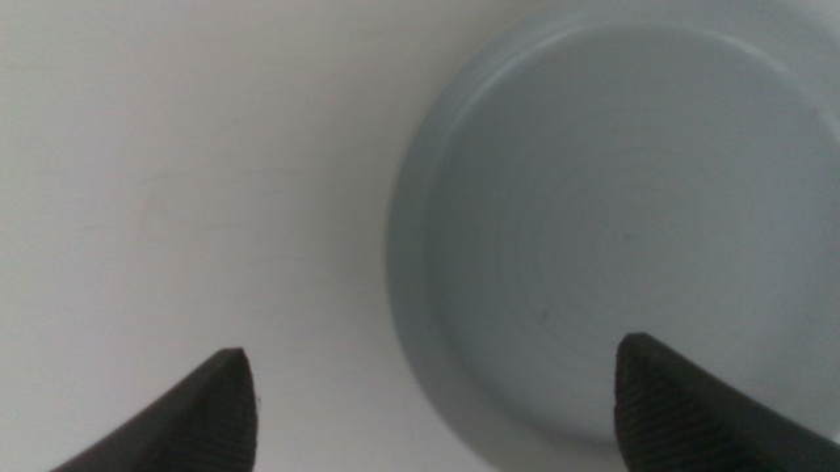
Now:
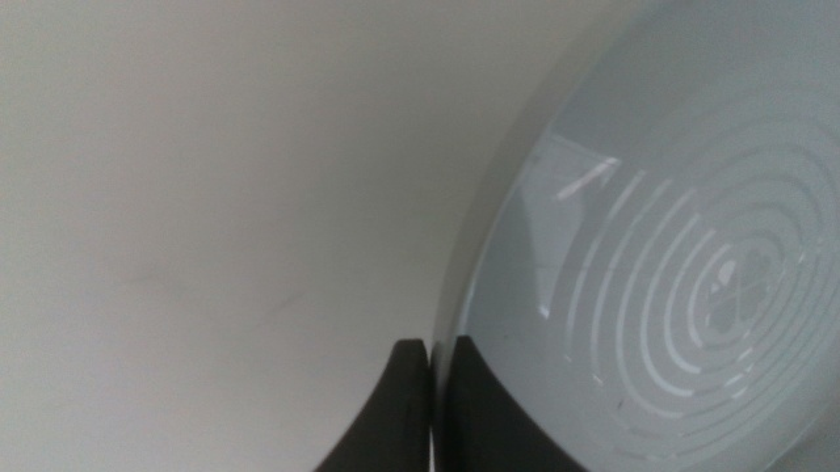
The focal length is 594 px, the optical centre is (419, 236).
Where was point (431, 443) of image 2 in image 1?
on the gripper
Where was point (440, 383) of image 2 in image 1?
on the gripper
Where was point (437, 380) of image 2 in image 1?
on the gripper
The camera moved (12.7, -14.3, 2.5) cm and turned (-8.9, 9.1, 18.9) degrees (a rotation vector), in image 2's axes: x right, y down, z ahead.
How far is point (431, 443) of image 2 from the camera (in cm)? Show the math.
Same point in image 1: it moves with the camera, so can't triangulate
Depth ≈ 10.7 cm
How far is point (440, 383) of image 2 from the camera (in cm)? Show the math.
Same point in image 1: it moves with the camera, so can't triangulate
Depth ≈ 11.1 cm
